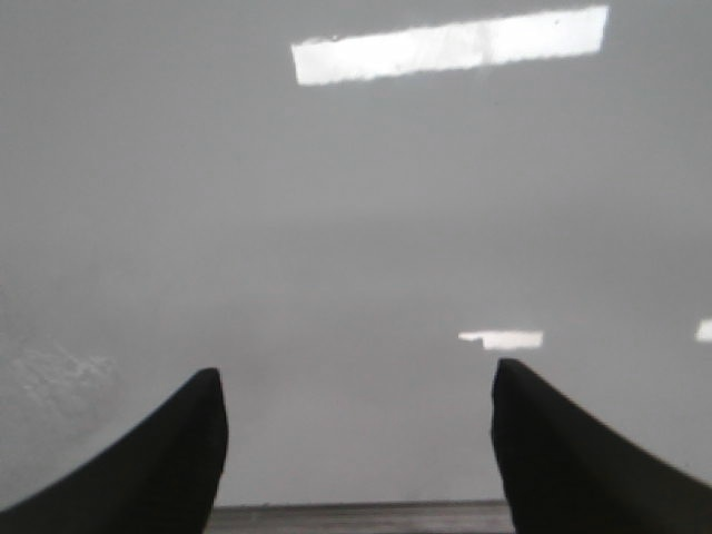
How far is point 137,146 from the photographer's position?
0.330 m

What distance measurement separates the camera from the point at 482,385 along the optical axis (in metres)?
0.306

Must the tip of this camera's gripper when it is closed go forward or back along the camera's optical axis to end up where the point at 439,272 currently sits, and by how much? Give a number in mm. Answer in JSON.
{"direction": "forward", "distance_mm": 194}

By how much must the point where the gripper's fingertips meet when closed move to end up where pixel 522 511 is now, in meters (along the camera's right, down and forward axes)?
(0.029, 0.014, -0.018)

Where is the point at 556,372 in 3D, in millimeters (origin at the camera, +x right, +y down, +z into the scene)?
(109, 65, 303)

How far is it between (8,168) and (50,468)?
0.600 ft

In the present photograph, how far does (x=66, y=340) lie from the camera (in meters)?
0.328

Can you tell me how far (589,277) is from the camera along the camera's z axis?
304 millimetres

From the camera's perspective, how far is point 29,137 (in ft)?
1.103

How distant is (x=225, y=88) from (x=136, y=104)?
55 millimetres

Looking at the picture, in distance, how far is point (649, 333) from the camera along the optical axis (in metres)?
0.300

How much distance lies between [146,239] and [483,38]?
230 mm

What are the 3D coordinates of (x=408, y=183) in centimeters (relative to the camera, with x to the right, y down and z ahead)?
(2.8, -4.2, 31.5)

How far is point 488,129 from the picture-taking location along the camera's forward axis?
0.313 m

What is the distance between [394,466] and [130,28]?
30.3 cm

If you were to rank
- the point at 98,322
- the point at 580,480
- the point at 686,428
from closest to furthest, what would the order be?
the point at 580,480 → the point at 686,428 → the point at 98,322

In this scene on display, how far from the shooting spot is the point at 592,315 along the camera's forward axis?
0.995 ft

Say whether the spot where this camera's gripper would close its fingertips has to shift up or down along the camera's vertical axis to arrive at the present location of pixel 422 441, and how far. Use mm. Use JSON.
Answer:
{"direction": "down", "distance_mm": 73}

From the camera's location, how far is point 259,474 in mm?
315

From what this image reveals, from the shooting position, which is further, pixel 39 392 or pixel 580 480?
pixel 39 392

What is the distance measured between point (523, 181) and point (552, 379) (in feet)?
0.367

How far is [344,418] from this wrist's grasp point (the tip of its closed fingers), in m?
0.204

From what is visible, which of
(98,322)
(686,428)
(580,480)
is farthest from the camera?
(98,322)

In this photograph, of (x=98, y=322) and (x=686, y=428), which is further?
(x=98, y=322)

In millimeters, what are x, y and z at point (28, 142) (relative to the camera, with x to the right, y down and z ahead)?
(-203, -69, 336)

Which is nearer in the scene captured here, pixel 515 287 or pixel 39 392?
pixel 515 287

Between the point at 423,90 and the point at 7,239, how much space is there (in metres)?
0.266
